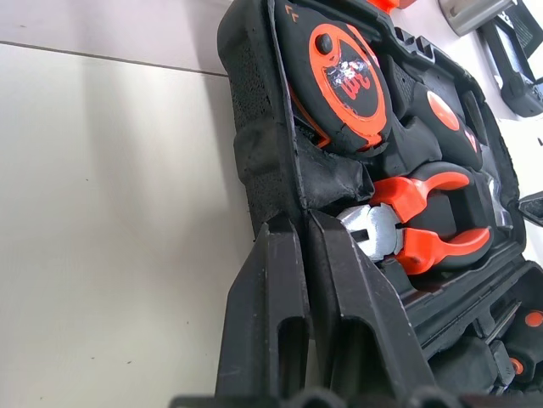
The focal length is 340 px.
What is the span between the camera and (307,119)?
4.37 inches

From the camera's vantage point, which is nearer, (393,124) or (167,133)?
(167,133)

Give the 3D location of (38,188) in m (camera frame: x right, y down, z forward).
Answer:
(-0.062, -0.005, 0.088)

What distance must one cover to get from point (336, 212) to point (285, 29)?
0.06 m

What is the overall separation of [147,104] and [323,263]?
8.3 cm

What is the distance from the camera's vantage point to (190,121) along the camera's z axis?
12.2 centimetres

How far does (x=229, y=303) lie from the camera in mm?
64

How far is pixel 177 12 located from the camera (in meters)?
0.14

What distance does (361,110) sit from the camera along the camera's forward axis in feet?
0.40

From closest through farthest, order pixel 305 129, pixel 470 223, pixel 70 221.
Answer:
1. pixel 70 221
2. pixel 305 129
3. pixel 470 223

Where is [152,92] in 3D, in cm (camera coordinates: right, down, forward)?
(-4.2, -4.0, 11.7)

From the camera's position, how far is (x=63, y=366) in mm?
79

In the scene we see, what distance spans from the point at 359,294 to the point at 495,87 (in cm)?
56.5

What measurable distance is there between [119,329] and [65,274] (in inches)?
0.79

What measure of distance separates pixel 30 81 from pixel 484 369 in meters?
0.21

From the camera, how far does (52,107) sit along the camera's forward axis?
0.315 feet

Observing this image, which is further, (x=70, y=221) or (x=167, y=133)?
(x=167, y=133)

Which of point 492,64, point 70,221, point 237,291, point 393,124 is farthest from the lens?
point 492,64

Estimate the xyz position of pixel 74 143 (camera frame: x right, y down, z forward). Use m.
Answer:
(-0.057, -0.018, 0.097)

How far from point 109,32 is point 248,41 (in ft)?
0.16

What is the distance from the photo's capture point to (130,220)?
0.10m

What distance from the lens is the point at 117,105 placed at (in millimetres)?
108

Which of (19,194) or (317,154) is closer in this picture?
(19,194)
